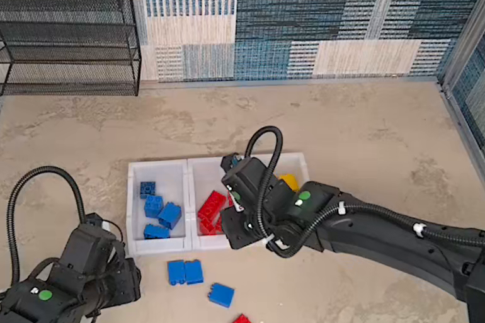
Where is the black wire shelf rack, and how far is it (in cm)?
(41, 23), 111.4 cm
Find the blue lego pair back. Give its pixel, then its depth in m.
(186, 273), 0.897 m
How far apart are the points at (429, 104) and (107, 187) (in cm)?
81.0
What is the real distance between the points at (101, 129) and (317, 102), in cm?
53.3
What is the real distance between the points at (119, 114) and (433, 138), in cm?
75.1
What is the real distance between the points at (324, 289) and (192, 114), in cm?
50.5
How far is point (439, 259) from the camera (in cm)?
48.7
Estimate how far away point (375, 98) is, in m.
1.20
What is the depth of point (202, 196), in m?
0.99
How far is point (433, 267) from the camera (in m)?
0.50
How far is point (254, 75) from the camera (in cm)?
126.4
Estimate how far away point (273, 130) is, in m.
0.72
